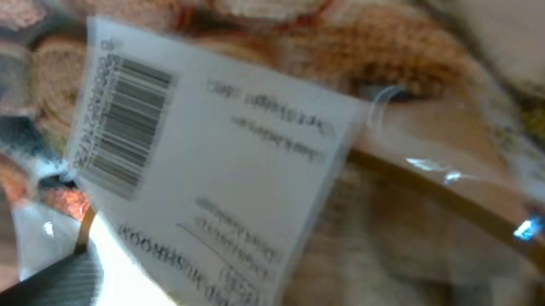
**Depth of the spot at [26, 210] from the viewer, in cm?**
around 8.3 centimetres

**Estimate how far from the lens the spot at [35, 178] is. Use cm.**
around 7.9 centimetres

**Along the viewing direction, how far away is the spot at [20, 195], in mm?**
around 82 millimetres

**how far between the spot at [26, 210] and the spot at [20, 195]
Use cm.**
around 0.4 centimetres

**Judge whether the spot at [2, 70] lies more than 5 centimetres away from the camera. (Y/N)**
Y

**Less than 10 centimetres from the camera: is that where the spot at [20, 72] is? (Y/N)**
Y

